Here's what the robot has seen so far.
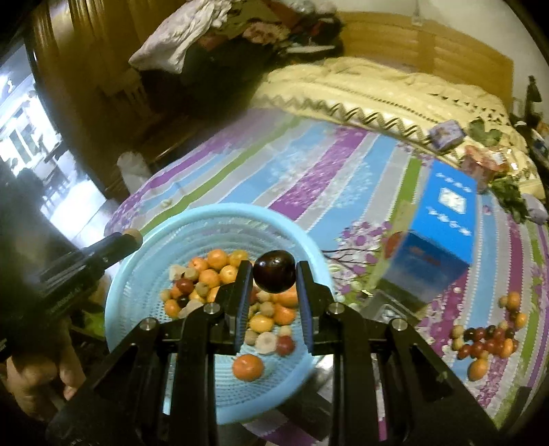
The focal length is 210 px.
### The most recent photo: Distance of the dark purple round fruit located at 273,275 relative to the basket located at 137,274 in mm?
roughly 325 millimeters

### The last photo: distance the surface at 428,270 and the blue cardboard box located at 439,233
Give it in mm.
Straight line: 46 millimeters.

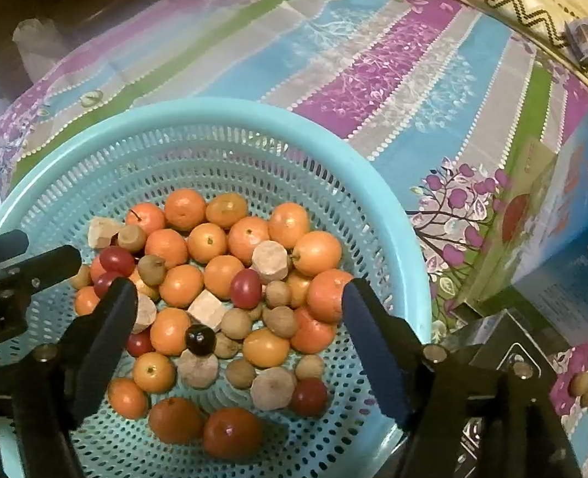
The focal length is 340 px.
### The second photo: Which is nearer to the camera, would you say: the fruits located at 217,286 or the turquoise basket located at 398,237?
The turquoise basket is closer.

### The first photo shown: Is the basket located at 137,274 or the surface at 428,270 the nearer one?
The surface at 428,270 is in front.

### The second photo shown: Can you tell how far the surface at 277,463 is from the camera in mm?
The surface at 277,463 sits about 203 millimeters away.

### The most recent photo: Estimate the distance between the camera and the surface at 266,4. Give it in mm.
I'd estimate 481 millimeters.

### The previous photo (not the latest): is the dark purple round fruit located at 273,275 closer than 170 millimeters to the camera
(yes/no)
Yes

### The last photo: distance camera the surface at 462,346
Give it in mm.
Estimated at 202 millimeters.

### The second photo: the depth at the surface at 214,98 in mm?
It's 269 millimeters away.

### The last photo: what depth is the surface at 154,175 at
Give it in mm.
306 millimeters.

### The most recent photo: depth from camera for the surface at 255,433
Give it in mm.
I'd estimate 225 millimeters.

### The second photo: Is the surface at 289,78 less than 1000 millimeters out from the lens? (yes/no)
Yes

